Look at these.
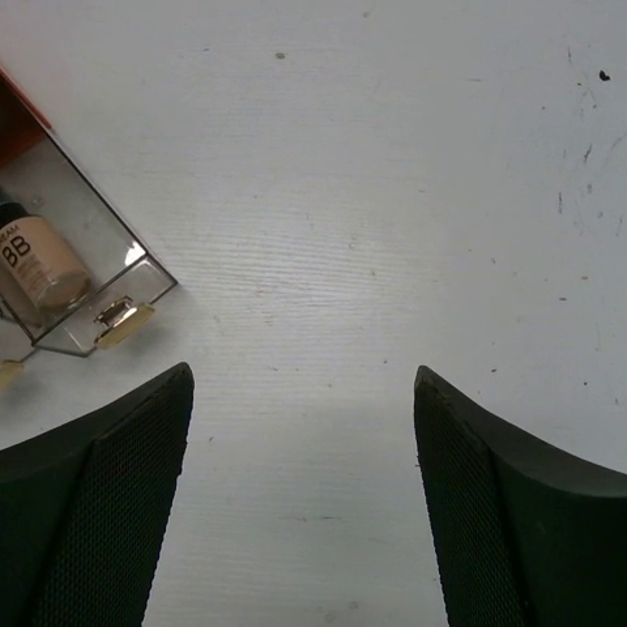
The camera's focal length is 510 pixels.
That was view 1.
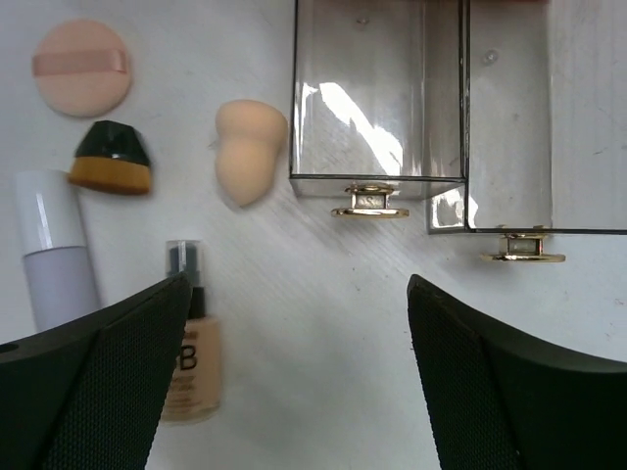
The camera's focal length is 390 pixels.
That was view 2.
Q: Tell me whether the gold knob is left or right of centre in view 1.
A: left
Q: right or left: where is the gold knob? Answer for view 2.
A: right
